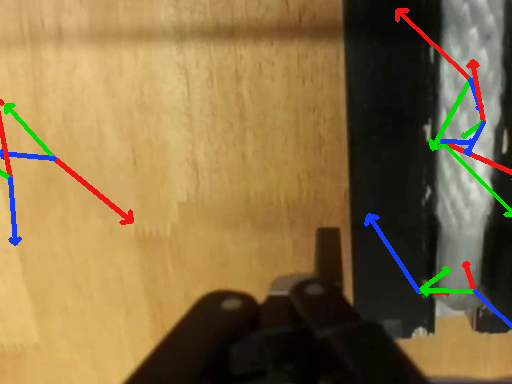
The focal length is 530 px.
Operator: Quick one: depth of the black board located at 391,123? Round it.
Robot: 0.15 metres
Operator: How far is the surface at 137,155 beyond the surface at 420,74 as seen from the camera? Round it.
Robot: 0.09 metres
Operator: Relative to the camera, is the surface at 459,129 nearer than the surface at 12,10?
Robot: yep
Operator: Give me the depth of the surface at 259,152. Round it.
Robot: 0.22 metres
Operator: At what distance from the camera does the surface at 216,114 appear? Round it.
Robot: 0.22 metres
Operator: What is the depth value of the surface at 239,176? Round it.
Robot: 0.23 metres
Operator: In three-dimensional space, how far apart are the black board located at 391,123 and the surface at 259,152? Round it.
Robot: 0.08 metres
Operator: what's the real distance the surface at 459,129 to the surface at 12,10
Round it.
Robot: 0.18 metres
